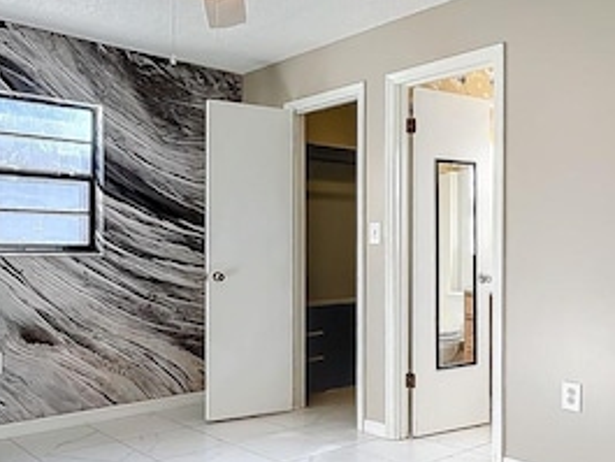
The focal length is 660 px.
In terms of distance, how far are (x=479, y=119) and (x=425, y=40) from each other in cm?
74

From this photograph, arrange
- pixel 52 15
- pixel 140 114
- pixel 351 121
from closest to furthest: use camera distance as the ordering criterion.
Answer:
pixel 52 15 < pixel 140 114 < pixel 351 121

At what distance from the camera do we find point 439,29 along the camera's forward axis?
3.58 m

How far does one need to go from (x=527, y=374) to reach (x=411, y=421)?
0.91 metres

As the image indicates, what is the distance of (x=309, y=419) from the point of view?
13.9 feet

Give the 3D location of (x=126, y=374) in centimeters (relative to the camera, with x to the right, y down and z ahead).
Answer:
(-119, 94, 423)

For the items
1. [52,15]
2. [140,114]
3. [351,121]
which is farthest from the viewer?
[351,121]

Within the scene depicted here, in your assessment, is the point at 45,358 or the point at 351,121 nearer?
the point at 45,358

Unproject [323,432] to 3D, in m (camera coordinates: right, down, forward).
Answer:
(0.09, 1.21, 3.91)

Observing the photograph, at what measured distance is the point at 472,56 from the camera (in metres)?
3.40

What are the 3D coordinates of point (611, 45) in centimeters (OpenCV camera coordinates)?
(128, -78, 288)

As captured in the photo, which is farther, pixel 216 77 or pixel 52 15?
pixel 216 77

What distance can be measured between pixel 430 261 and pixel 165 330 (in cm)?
183

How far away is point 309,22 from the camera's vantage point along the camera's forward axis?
12.5ft

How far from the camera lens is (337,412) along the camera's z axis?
14.6ft

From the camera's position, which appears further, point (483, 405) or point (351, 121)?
point (351, 121)

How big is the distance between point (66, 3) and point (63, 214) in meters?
1.26

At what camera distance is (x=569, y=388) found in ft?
9.77

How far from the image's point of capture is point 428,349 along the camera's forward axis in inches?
152

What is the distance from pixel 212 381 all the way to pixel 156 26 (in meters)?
2.16

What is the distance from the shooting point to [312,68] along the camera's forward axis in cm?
436

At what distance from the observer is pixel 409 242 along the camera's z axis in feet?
12.6

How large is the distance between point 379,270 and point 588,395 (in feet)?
4.53
